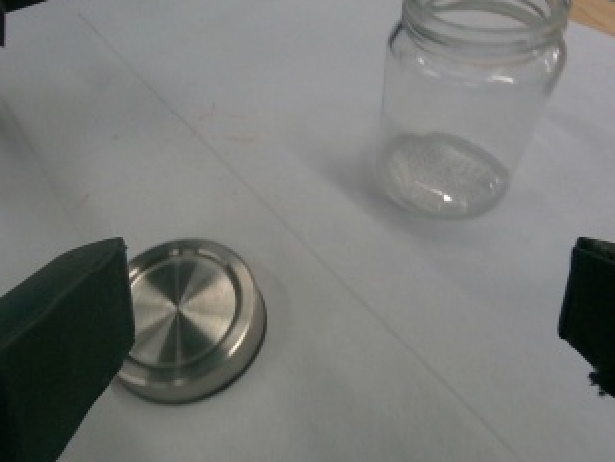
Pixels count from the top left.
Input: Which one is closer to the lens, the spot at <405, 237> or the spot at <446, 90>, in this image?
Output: The spot at <446, 90> is the nearer one.
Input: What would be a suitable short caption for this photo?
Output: Gripper above a tabletop workspace
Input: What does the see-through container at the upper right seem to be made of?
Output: Clear glass
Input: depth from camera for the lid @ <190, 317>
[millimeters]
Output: The camera is 187mm from the lid @ <190, 317>.
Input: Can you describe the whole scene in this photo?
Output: An open, empty clear jar and a round, shiny metal lid rest on a white surface with a faint line running diagonally across it. Dark gripper fingers reach in from the left and right edges.
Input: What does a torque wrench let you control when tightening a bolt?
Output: It lets you control how much turning force is applied to the bolt.
